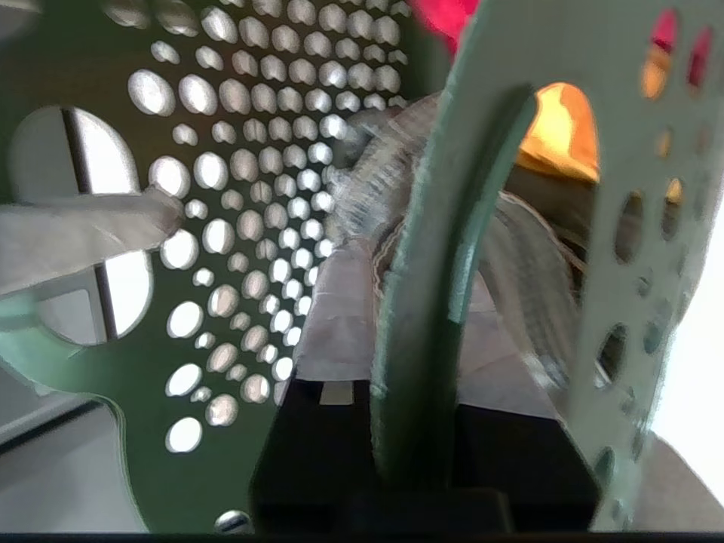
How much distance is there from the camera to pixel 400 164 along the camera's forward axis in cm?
28.7

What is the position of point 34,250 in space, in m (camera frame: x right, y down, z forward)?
(-0.100, -0.007, 0.143)

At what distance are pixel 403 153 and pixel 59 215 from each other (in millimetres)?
191

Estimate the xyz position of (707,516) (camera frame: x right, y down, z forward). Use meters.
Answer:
(0.280, 0.198, 0.393)

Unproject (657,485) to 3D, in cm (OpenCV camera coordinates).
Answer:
(24.9, 18.1, 41.1)

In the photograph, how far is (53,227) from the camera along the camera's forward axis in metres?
0.145

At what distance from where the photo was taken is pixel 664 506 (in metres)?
0.410

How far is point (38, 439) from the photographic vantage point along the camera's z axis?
78.2 cm

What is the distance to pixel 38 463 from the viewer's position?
781 millimetres

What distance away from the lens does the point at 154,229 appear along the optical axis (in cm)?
17.5

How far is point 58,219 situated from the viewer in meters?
0.145

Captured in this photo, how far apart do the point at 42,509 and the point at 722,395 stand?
951 mm

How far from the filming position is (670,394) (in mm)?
393

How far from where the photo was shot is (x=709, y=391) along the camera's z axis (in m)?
0.377
